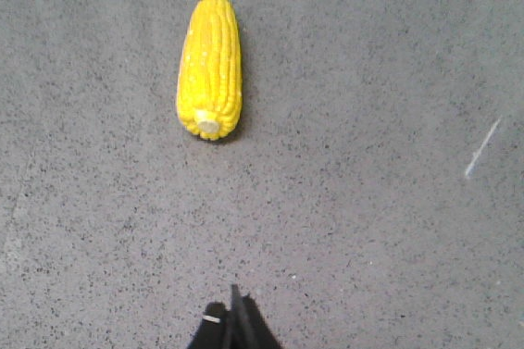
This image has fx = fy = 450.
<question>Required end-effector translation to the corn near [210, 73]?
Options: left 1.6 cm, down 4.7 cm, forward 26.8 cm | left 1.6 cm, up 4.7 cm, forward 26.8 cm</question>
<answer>left 1.6 cm, up 4.7 cm, forward 26.8 cm</answer>
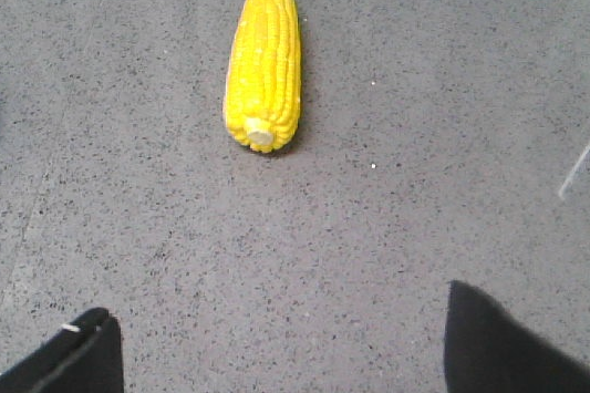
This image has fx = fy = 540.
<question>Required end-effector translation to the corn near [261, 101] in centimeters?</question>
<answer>Left 1.4 cm, up 0.5 cm, forward 24.7 cm</answer>
